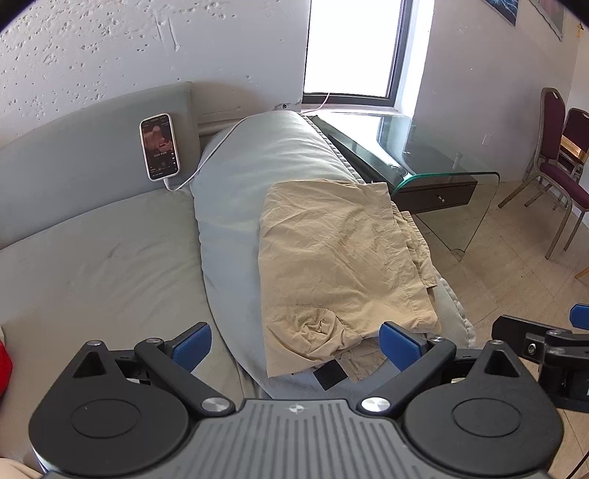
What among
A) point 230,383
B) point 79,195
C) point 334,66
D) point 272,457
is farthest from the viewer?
point 334,66

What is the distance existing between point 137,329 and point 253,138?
478 mm

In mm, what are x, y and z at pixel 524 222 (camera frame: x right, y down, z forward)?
(1489, -230, 1321)

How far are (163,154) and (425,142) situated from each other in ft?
2.74

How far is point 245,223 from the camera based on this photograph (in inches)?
16.94

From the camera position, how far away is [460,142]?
49.56 inches

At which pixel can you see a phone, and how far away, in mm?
(159, 146), 577 mm

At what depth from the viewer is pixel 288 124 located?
636 mm

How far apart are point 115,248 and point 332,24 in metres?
1.02

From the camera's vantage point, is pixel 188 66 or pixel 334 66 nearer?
pixel 188 66

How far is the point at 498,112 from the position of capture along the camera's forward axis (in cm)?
119.2

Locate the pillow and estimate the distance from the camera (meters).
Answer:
(236,206), 0.468 meters

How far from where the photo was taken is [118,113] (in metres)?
0.51

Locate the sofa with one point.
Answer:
(92, 265)

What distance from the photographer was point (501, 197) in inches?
58.83

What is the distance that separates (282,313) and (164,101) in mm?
610

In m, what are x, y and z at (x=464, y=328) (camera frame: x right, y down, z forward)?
(0.215, 0.090, 0.295)

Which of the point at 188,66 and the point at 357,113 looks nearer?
the point at 188,66

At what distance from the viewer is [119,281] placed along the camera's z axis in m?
0.41

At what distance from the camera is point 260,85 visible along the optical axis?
0.73m

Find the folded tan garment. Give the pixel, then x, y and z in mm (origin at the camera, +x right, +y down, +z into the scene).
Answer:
[339,258], at (50, 1, 316)
